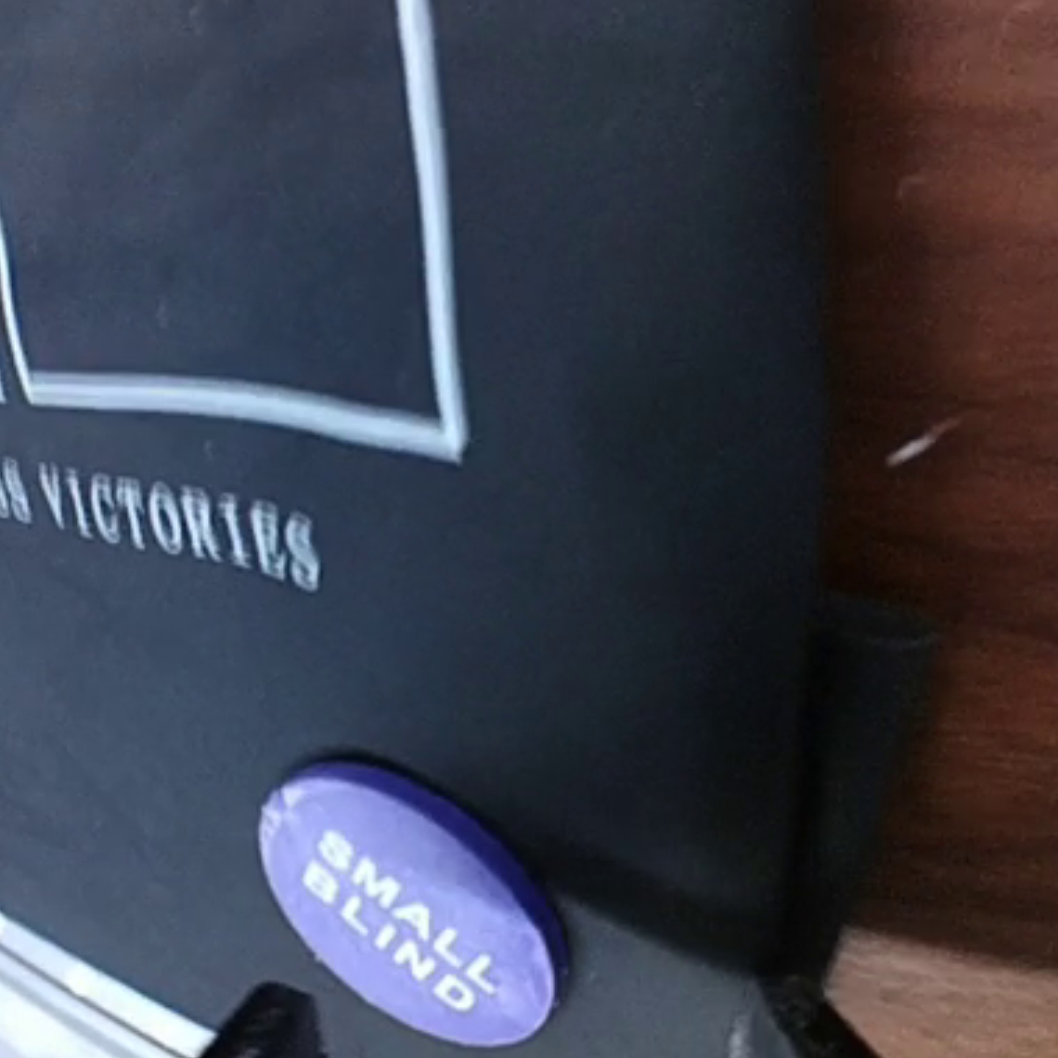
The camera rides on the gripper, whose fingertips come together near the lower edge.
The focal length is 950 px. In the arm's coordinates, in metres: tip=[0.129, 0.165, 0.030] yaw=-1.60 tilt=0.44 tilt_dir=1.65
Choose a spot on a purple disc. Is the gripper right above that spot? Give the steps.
Purple disc: at (405, 897)
Going straight down, the gripper lands at: (583, 935)
Offset right in the image ≈ -0.024 m
Offset up in the image ≈ -0.003 m
Image right, in the arm's axes = (cos(yaw), sin(yaw)) = (cos(-1.60), sin(-1.60)) = (-0.029, -1.000)
Image up, in the arm's axes = (-sin(yaw), cos(yaw)) = (1.000, -0.029)
Move = offset right * image right + offset up * image up = -0.024 * (-0.029, -1.000) + (-0.003) * (1.000, -0.029) = (-0.002, 0.024) m
Goal = tip + move = (0.129, 0.165) + (-0.002, 0.024) = (0.127, 0.189) m
Distance to move = sqrt((-0.002)^2 + 0.024^2) = 0.024 m
Lined up (within 0.02 m)? 0.024 >= 0.02, so no
